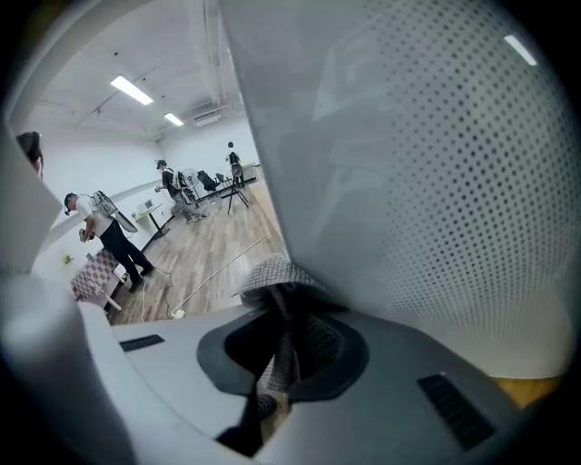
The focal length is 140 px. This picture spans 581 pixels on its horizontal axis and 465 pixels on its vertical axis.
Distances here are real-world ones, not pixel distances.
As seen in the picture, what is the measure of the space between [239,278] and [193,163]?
5.510m

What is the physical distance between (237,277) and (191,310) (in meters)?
0.553

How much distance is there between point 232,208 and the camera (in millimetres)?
3138

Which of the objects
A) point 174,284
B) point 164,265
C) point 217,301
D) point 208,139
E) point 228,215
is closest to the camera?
point 217,301

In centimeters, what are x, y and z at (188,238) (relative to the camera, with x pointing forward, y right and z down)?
(233.3, -197.1, 13.8)

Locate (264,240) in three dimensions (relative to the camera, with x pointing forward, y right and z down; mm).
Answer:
(1713, -310, 112)

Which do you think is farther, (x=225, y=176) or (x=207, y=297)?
(x=225, y=176)

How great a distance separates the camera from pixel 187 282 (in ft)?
4.322

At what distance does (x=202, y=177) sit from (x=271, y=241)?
15.717 ft

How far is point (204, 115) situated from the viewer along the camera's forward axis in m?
3.613

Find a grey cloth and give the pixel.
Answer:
(277, 278)

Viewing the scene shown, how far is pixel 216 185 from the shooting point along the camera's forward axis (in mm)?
4881

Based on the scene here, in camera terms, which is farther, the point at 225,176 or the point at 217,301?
the point at 225,176

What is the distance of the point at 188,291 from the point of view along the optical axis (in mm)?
1213

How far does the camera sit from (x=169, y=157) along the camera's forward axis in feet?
12.995

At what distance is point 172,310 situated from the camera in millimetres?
1028

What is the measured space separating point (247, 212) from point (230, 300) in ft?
6.420

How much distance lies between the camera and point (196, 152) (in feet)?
14.049
